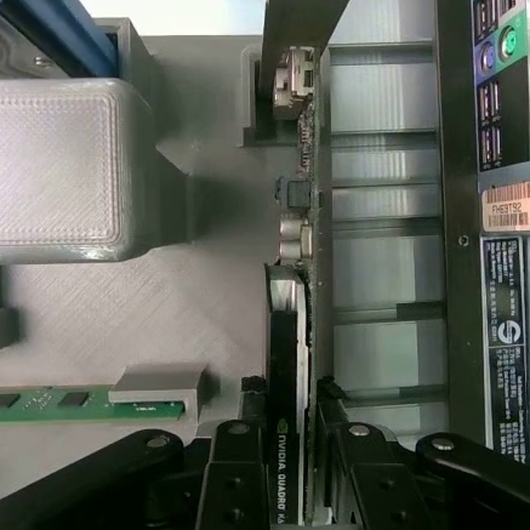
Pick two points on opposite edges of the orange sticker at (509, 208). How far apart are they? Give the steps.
Real span ~ 1.8 cm
Endpoints: (509, 184), (509, 232)
Span in the image = 232 - 184 = 48 px
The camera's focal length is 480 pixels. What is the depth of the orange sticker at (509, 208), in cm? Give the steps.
Distance = focal length * real span / span in the image = 480 * 1.8 / 48 = 18.0 cm
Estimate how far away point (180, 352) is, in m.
0.218
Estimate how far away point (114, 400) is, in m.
0.194
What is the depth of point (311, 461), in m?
0.138
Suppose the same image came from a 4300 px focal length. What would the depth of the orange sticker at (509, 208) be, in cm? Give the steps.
Distance = focal length * real span / span in the image = 4300 * 1.8 / 48 = 161.2 cm
